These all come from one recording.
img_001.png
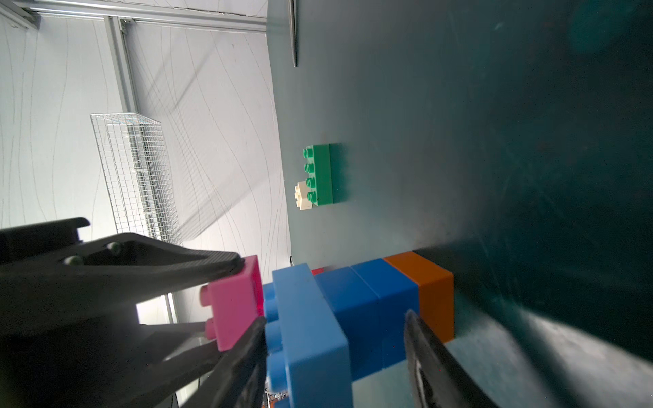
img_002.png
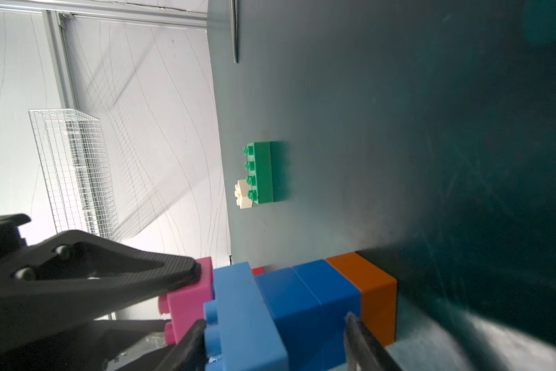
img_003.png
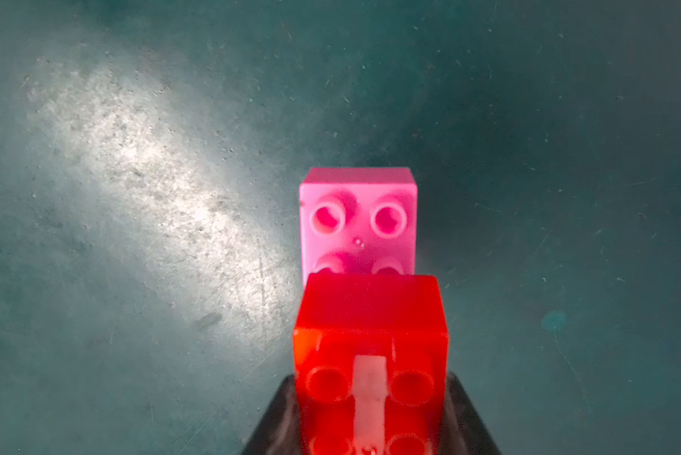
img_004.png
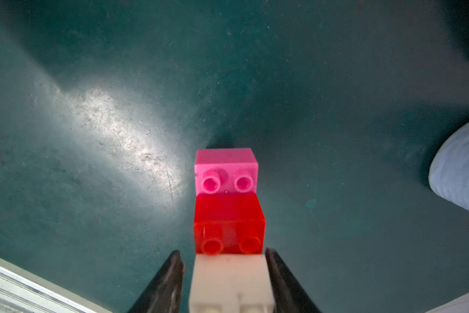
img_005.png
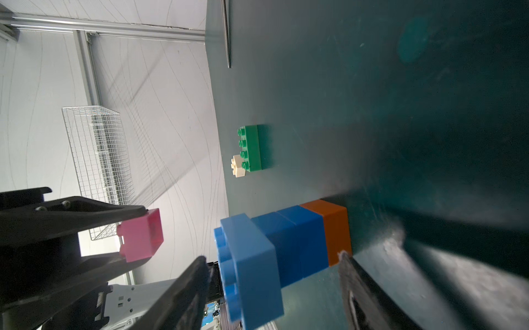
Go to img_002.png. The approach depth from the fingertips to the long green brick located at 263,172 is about 18 cm.
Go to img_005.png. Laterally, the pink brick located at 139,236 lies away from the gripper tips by 12 cm left.
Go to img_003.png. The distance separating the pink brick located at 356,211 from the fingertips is 4 cm.
